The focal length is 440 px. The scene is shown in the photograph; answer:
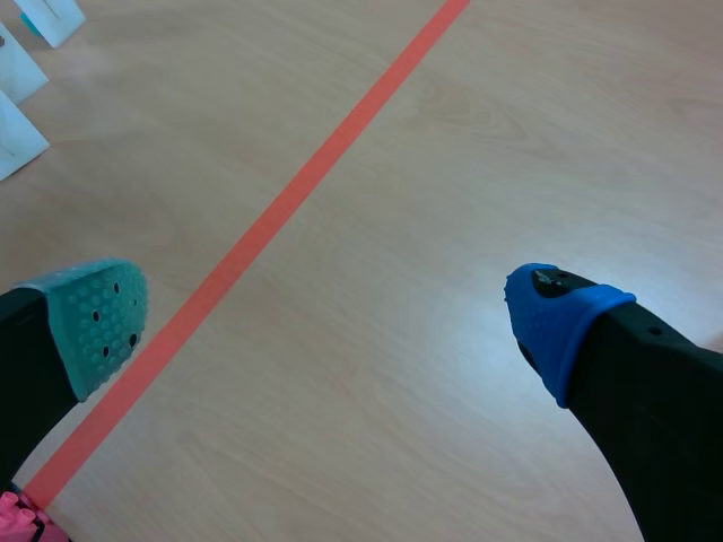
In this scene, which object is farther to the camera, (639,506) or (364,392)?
(364,392)

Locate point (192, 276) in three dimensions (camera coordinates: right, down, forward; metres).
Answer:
(-0.131, 0.005, 0.328)

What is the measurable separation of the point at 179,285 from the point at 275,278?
71mm

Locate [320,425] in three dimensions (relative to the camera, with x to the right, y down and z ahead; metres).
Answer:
(-0.031, 0.101, 0.285)

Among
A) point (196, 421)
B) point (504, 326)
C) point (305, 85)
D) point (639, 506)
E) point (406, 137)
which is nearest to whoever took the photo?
point (639, 506)

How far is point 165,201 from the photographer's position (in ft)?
1.162

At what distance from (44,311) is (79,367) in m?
0.015

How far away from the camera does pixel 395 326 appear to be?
12.18 inches

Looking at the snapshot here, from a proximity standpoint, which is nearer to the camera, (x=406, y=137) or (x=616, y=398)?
(x=616, y=398)

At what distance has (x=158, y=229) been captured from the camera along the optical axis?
0.344 m

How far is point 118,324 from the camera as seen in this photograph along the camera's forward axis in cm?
9.7

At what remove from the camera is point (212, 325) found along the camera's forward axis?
312mm

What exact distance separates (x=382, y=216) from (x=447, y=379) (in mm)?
132

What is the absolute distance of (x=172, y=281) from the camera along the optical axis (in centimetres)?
32.6

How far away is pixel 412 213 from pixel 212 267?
0.157 metres

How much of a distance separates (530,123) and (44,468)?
1.439ft

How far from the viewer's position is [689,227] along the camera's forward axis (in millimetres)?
335

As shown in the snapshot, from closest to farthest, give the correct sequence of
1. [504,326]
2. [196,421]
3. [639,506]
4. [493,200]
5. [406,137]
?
1. [639,506]
2. [196,421]
3. [504,326]
4. [493,200]
5. [406,137]

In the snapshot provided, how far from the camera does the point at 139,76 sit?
410 mm

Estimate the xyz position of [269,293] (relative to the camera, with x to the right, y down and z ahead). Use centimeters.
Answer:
(-7.2, 1.7, 32.1)

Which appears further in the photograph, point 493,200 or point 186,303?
point 493,200

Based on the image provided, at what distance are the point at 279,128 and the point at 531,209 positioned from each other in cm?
22.1

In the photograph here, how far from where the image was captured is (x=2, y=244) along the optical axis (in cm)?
34.2
